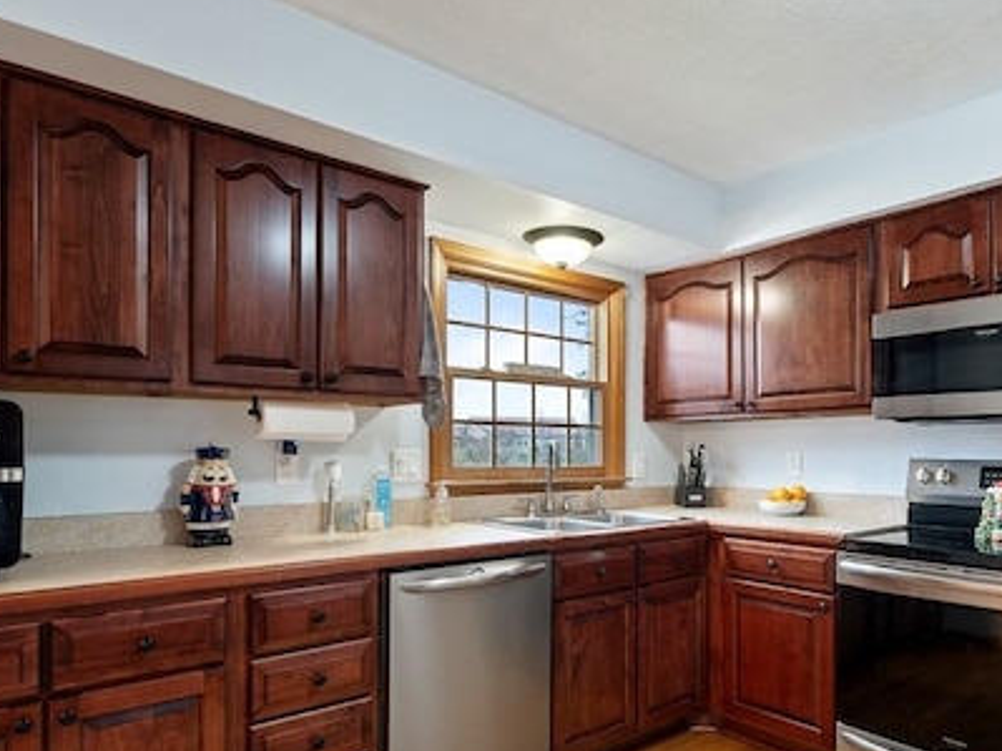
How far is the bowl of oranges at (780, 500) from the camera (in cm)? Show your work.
Edges: (758, 504), (808, 498)
Physical span ≈ 22.8 cm
Span in the image = √((808 - 758)² + (504 - 498)²) = 50 px
Focal length ≈ 740 px
Depth = focal length × physical span / span in the image = 740 × 22.8 / 50 = 337.4 cm
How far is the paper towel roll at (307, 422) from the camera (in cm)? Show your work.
Edges: (259, 420), (356, 425)
Physical span ≈ 31.6 cm
Span in the image = √((356 - 259)² + (425 - 420)²) = 97 px
Depth = focal length × physical span / span in the image = 740 × 31.6 / 97 = 241.1 cm
